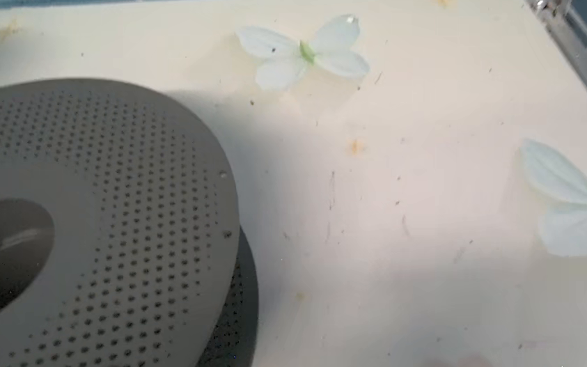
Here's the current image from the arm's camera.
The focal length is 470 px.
From the camera's point of view, how much farther is the point at x=548, y=14 than the point at x=69, y=326, in inches? 9in
From the camera's point of view, how much farther is the point at x=513, y=48 than the point at x=209, y=336, in inches? 7in
From the camera's point of view, how much farther is the point at x=502, y=165 than the point at x=60, y=298, in inches? 4in
Estimate the distance that separates the point at x=548, y=14 and the point at x=442, y=147. I need it in inches. 9in
Where along the depth axis is the point at x=442, y=147, counting from the camera, in inches? 12in
Please determine how far apart the point at x=60, y=298 and the point at x=513, y=48 are. I need it in inches. 14in
